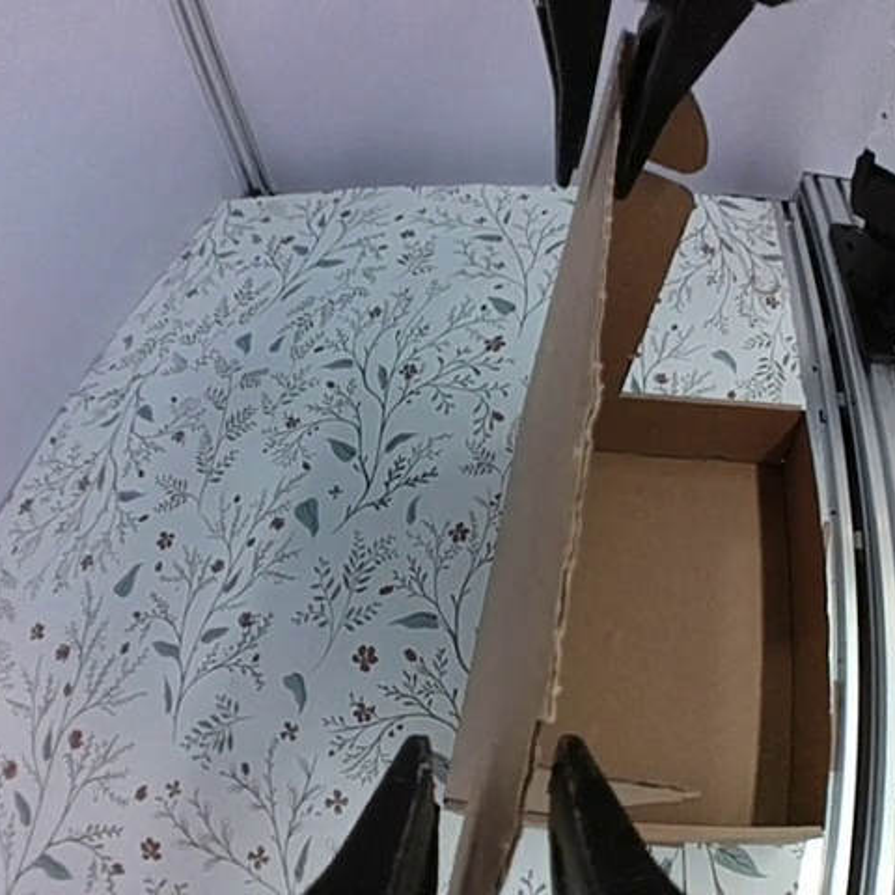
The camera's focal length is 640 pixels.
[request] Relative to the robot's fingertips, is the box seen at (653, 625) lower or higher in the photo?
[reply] Higher
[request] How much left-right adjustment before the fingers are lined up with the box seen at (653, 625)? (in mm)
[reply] Right by 96 millimetres
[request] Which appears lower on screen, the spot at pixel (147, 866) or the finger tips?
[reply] The spot at pixel (147, 866)
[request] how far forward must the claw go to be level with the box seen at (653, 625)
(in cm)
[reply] About 22.3 centimetres
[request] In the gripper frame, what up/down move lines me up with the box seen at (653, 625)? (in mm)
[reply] Down by 170 millimetres
